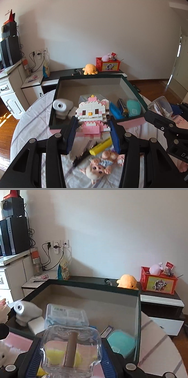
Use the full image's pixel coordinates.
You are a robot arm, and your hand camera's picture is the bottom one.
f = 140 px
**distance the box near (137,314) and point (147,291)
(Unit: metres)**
It's about 0.989 m.

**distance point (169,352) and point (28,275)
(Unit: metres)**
It's about 1.360 m.

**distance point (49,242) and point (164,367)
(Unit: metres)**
It's about 1.456 m.

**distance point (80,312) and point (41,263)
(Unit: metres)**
It's about 1.318 m.

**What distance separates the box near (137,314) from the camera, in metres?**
0.302 m from the camera.

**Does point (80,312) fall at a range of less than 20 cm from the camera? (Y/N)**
N.

